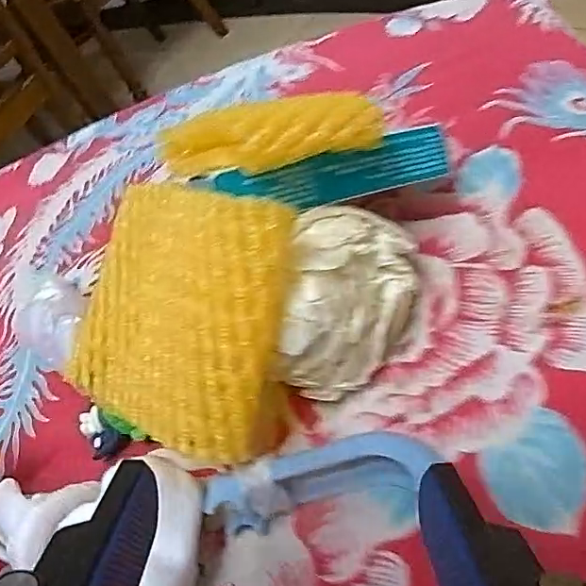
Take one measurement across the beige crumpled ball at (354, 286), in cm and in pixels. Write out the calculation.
Real size: about 6.6 cm
Edges: (340, 401), (365, 208)
Size in the image = sqrt((365 - 340)^2 + (401 - 208)^2) = 195 px
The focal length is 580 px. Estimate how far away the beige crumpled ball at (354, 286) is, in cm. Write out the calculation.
Distance = focal length * real size / size in the image = 580 * 6.6 / 195 = 19.6 cm
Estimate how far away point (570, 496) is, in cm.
14.7
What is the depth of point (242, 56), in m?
1.616
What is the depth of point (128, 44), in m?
2.055
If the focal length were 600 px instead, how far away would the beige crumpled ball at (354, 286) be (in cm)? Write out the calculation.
Distance = focal length * real size / size in the image = 600 * 6.6 / 195 = 20.3 cm
